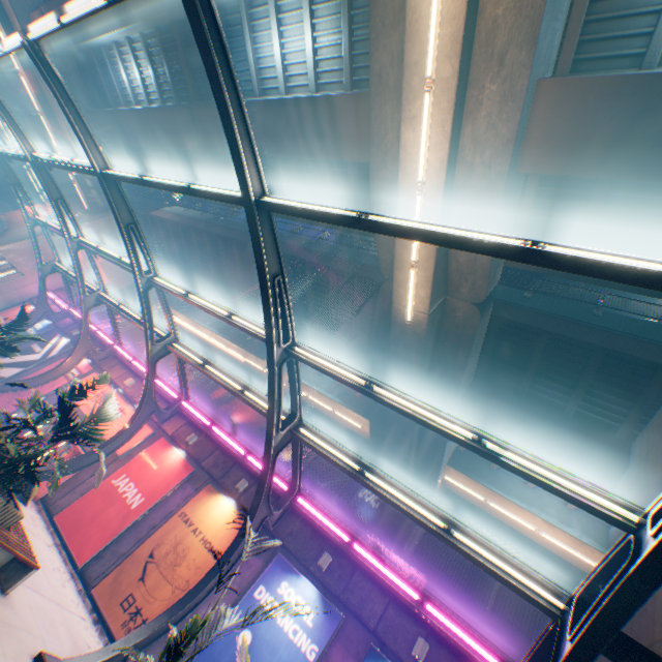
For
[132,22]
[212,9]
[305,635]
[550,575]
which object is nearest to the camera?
[212,9]

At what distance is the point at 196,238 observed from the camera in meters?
26.3

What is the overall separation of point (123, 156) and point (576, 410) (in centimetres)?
3440

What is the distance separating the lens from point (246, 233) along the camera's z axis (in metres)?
23.5

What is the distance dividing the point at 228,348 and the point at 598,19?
90.9ft

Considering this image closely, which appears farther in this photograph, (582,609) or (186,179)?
(186,179)

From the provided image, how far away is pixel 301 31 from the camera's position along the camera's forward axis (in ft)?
42.2

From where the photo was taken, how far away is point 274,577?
10164 mm

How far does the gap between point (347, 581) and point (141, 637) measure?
17.9ft

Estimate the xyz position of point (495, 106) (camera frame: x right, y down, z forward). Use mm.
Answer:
(4108, -5602, 8242)

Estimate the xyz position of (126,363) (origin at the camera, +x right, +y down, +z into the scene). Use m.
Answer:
(-11.87, 1.89, 19.23)

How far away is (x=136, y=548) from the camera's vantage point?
36.5 ft

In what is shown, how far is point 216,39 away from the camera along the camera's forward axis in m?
4.80

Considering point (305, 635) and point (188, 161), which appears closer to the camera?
point (305, 635)

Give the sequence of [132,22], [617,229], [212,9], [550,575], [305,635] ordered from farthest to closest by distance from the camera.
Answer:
[550,575] → [132,22] → [617,229] → [305,635] → [212,9]

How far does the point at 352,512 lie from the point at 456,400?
6.29 meters

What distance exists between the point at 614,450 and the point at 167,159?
2911 cm

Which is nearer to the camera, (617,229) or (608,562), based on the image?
(608,562)

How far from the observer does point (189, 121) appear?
17.2m

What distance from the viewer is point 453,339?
43.3 ft

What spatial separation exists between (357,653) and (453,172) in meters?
13.5

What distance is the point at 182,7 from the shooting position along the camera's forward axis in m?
13.9

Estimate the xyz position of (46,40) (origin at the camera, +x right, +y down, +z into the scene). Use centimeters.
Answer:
(-1944, -1979, 2258)
